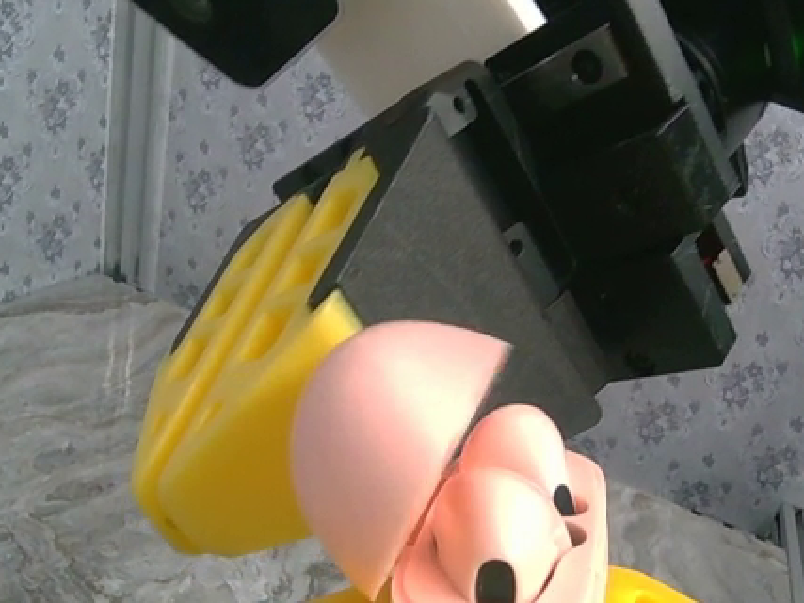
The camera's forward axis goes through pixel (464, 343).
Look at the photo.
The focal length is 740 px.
> What are the camera-frame x, y, z coordinates of the lid, in m? The axes are x right, y down, z forward.
-0.007, 0.006, 0.066
> Locate the pink earbud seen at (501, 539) in 3D relative to the camera. Output x, y, z in m, where the axes are x right, y down, z forward.
0.003, 0.017, 0.064
